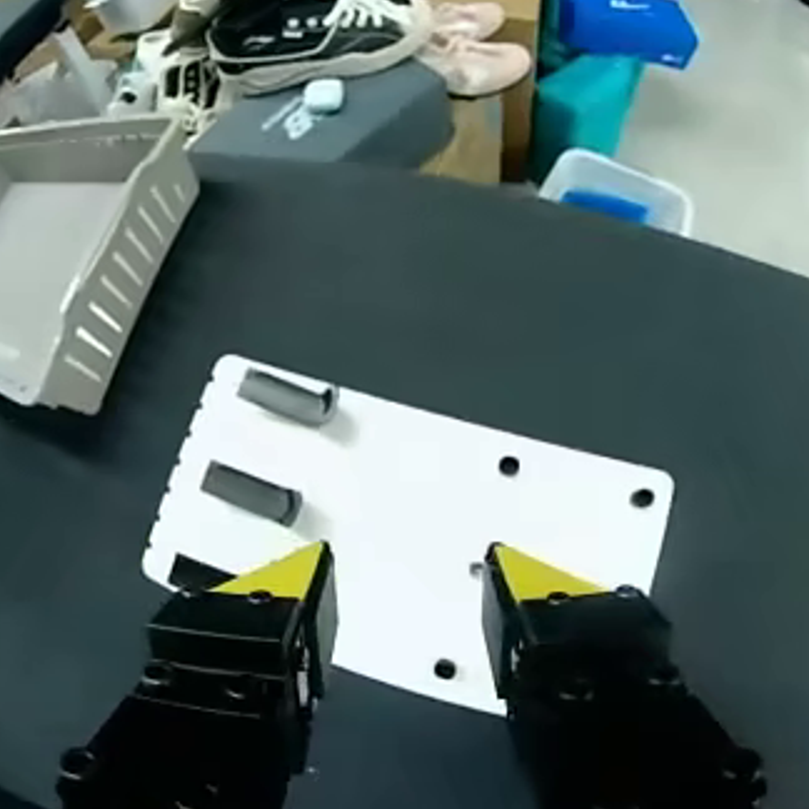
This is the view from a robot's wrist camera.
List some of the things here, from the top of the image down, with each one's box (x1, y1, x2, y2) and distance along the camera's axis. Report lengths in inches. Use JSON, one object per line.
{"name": "pink shoe", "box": [434, 2, 504, 40], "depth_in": 30.3}
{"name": "pink shoe", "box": [417, 32, 532, 97], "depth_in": 28.3}
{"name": "teal bin", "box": [529, 55, 644, 182], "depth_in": 39.3}
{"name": "white plastic bin", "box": [539, 147, 694, 237], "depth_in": 39.6}
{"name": "white board with holes", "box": [142, 355, 674, 714], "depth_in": 11.4}

